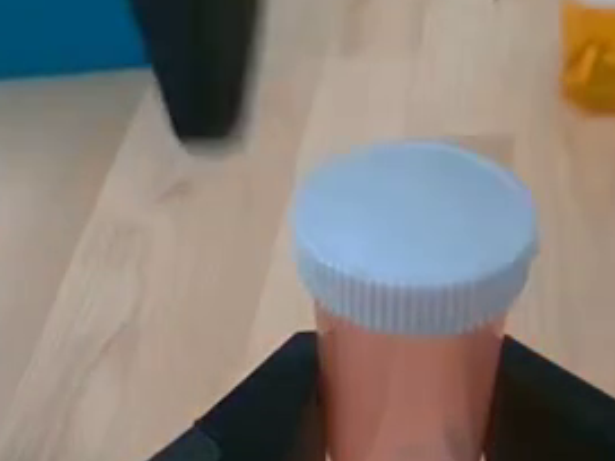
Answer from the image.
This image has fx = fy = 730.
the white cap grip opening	1.0 in
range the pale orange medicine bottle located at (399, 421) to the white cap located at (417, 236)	1.0 in
